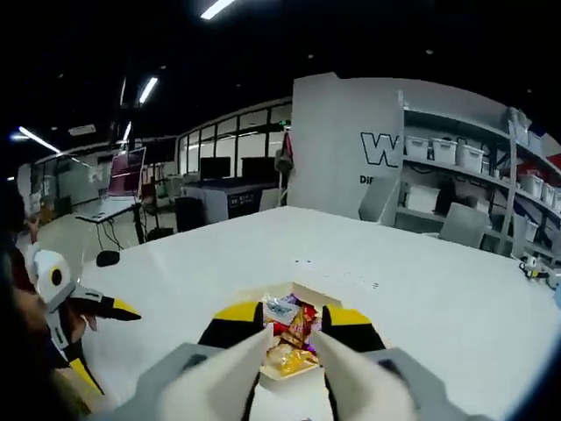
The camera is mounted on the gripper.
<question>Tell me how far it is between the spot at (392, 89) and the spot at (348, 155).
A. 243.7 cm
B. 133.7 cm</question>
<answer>B.</answer>
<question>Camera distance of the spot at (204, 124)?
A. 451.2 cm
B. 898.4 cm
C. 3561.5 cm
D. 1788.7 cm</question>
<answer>A.</answer>
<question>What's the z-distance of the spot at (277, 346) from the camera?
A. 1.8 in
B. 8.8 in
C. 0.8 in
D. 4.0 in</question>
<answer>B.</answer>
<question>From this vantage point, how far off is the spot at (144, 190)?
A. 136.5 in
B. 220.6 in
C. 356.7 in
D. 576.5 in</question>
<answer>A.</answer>
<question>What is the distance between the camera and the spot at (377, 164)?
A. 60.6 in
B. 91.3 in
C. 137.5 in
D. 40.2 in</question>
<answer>B.</answer>
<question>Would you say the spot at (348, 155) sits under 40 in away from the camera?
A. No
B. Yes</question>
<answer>A.</answer>
